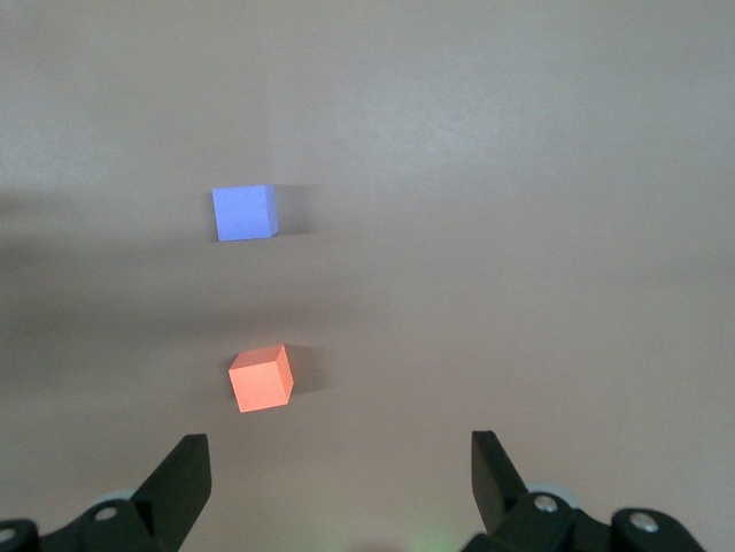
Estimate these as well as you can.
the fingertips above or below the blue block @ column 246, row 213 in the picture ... Below.
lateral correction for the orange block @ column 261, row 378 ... Left.
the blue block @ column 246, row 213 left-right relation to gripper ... Left.
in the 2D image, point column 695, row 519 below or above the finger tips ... Below.
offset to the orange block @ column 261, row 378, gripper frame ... 122 millimeters left / 112 millimeters down / 384 millimeters forward.
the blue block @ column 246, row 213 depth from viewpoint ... 504 millimeters.
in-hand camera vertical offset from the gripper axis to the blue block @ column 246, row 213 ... 93 millimeters up.
